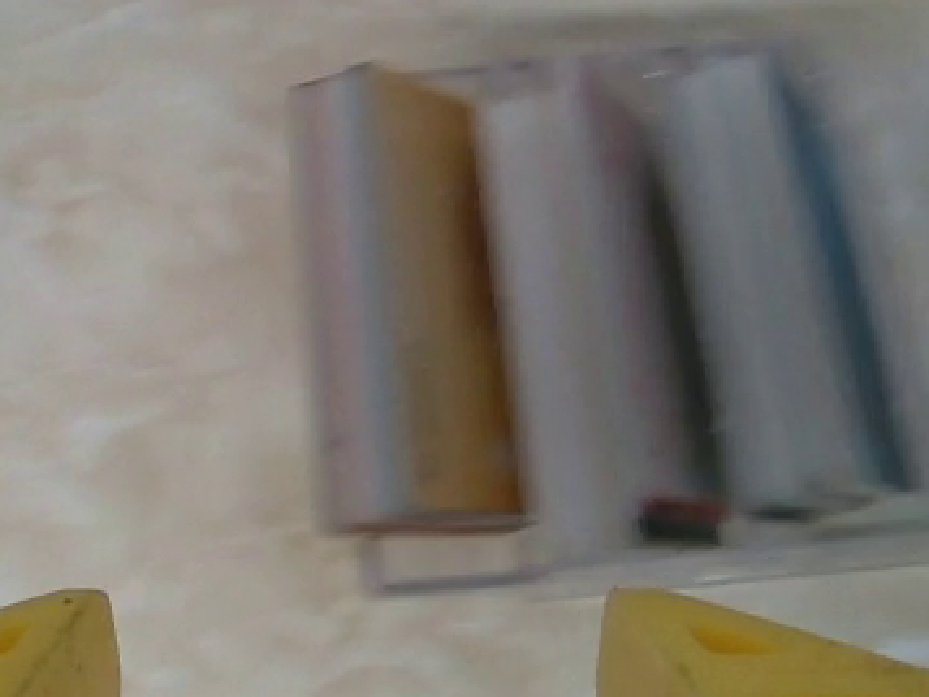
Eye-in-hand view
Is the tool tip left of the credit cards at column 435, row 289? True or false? True.
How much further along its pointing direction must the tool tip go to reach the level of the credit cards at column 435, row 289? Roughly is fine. 4 inches.
